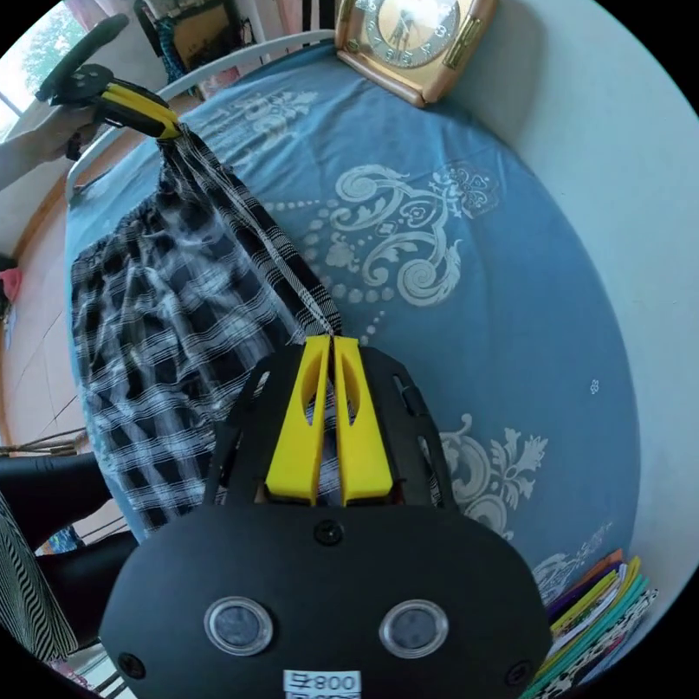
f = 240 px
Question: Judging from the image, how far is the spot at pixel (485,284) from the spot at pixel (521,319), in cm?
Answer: Roughly 5.1cm in a straight line.

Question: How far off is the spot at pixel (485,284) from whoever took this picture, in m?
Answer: Roughly 0.210m.

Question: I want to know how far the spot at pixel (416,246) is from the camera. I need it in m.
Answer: Close to 0.214m.

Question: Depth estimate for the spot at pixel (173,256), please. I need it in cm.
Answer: The depth is 20.6cm.

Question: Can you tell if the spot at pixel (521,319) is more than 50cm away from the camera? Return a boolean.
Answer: false

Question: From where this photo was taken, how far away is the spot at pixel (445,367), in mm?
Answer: The depth is 202mm.

